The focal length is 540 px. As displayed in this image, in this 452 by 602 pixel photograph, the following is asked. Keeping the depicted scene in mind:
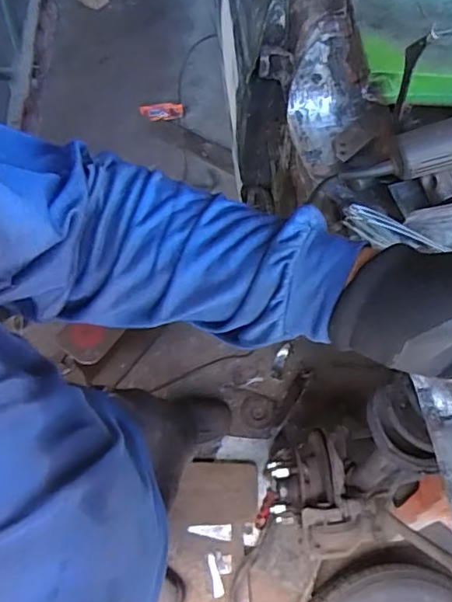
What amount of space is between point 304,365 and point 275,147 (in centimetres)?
79.8

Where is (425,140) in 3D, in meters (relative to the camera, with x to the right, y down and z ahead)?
(0.230, -0.185, 0.593)

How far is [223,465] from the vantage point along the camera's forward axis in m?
1.477

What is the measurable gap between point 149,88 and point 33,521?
1855 mm

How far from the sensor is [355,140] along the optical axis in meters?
0.748

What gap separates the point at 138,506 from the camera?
46.0cm

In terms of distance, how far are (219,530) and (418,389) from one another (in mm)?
1053

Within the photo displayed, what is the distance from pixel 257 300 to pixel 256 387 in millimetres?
1251

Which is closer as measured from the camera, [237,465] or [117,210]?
[117,210]

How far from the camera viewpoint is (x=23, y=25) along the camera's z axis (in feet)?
6.015

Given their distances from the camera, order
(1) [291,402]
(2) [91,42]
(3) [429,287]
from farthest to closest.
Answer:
1. (2) [91,42]
2. (1) [291,402]
3. (3) [429,287]

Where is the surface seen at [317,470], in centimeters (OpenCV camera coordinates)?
(17.4, 31.6, 103.0)

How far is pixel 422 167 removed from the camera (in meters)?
0.600

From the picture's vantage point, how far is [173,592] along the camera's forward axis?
52.51 inches

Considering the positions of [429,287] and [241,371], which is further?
[241,371]

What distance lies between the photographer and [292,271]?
0.329 m

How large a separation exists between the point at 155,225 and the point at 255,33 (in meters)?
0.565

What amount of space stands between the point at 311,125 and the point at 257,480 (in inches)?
39.49

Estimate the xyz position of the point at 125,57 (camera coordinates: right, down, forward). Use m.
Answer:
(-0.362, -0.892, 1.942)

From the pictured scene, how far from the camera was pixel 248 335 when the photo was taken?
14.65 inches

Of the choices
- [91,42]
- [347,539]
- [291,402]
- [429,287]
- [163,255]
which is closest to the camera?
[429,287]

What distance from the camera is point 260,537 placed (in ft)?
4.662

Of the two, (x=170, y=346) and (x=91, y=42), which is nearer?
(x=170, y=346)
